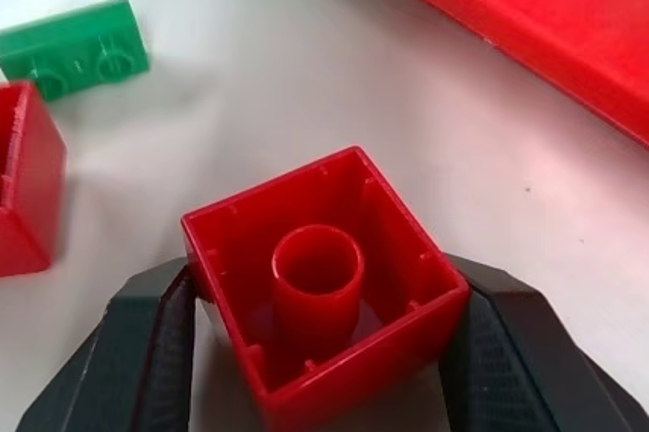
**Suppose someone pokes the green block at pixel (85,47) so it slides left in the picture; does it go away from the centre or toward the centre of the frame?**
Away from the centre.

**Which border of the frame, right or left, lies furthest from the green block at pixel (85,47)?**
Right.

